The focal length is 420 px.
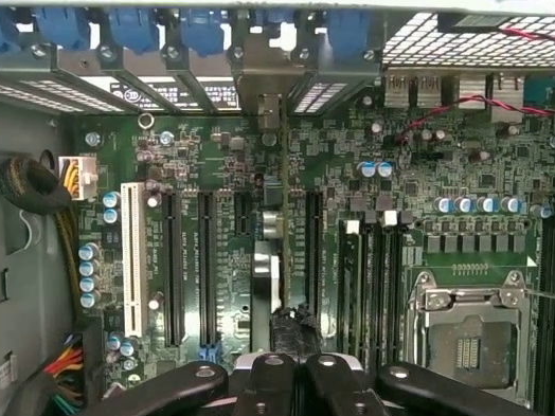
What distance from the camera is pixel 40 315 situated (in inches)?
8.32

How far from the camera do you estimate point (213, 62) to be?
130 millimetres

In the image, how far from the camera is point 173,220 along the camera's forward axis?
0.238m

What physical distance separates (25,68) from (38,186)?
0.075m

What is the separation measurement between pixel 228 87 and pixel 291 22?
6.3 cm

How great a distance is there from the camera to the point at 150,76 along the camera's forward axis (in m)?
0.145

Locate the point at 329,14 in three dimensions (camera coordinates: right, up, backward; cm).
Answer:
(1.5, 5.5, -11.6)

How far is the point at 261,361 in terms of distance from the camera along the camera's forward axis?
0.111 meters

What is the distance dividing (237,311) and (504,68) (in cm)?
19.4

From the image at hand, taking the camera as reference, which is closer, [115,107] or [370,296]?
[115,107]

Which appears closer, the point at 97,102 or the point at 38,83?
the point at 38,83

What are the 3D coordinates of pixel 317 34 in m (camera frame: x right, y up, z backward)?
(0.012, 0.054, -0.128)

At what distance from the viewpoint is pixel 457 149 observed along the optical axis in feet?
0.804

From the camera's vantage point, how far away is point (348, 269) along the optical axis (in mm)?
243

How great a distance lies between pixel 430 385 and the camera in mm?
98

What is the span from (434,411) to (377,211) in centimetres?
15.2

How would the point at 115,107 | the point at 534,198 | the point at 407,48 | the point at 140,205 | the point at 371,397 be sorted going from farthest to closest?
1. the point at 534,198
2. the point at 140,205
3. the point at 115,107
4. the point at 407,48
5. the point at 371,397

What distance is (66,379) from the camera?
0.708 ft

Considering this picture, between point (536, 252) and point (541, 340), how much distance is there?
0.054 meters

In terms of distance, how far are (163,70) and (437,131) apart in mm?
158

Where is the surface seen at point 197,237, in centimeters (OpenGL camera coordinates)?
(-4.6, -1.7, -24.2)

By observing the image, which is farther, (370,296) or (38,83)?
(370,296)

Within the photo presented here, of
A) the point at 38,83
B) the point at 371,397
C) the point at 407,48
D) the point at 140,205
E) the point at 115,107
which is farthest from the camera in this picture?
the point at 140,205
